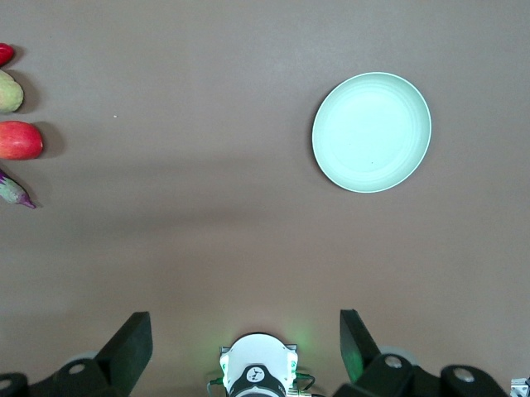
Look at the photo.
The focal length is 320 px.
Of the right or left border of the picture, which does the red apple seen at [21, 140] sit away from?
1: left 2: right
2: right
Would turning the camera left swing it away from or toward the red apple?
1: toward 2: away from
1: toward
